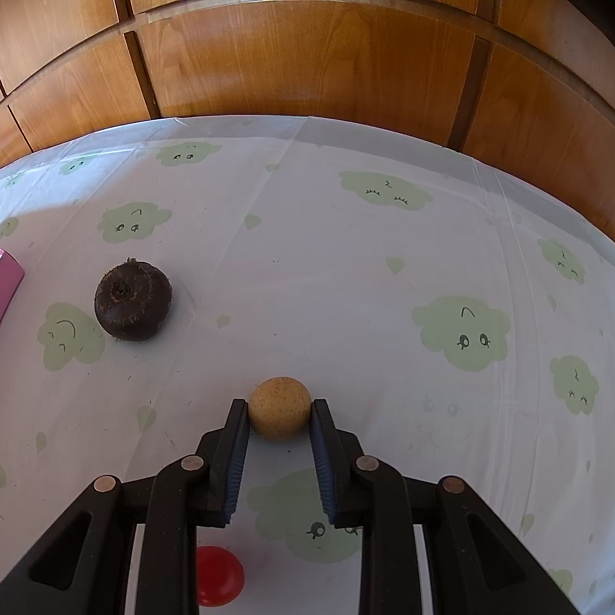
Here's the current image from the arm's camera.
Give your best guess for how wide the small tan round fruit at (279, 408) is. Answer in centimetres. 2.5
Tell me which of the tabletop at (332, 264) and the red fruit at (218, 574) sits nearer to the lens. red fruit
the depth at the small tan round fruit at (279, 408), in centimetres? 10.9
